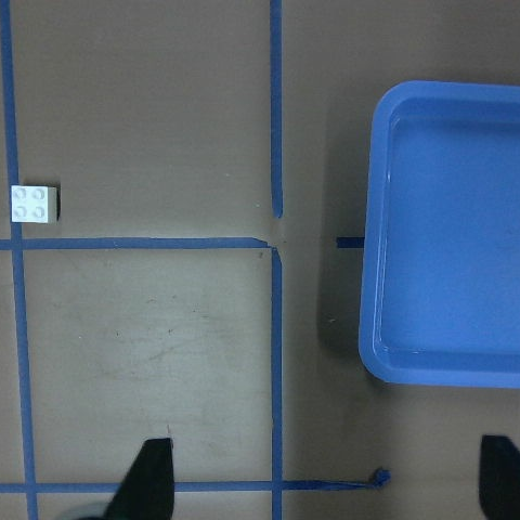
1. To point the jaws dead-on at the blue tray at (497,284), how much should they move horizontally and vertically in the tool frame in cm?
Right 18.5 cm, up 0.3 cm
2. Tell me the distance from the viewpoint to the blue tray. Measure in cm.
47.7 cm
